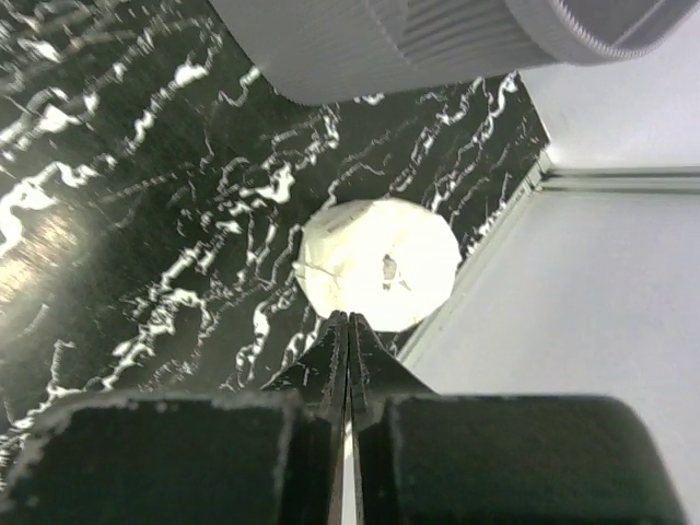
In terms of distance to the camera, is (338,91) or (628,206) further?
(628,206)

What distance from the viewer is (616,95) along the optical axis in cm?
51.4

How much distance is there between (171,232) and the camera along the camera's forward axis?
38.0 cm

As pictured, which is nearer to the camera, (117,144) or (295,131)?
(117,144)

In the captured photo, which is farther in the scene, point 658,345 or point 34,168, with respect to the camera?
point 658,345

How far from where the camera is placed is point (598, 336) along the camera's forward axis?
47.7cm

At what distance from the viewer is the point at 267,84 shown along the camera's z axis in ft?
1.323

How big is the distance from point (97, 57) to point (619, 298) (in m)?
0.567

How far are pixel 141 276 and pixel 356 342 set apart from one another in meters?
0.321

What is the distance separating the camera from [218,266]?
408mm

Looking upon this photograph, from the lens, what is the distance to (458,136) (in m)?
0.540

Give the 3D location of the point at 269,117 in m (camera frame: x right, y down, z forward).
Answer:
(-0.081, -0.143, 0.410)

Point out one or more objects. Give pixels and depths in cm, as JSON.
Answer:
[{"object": "white roll", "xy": [378, 263], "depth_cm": 38.7}]

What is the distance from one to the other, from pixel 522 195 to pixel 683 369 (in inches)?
12.41

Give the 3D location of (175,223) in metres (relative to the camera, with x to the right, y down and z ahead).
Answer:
(-0.159, -0.039, 0.381)

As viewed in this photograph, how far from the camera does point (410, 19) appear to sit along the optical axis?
21.8 centimetres

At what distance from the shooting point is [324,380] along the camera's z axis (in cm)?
8.6

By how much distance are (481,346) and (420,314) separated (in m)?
0.183
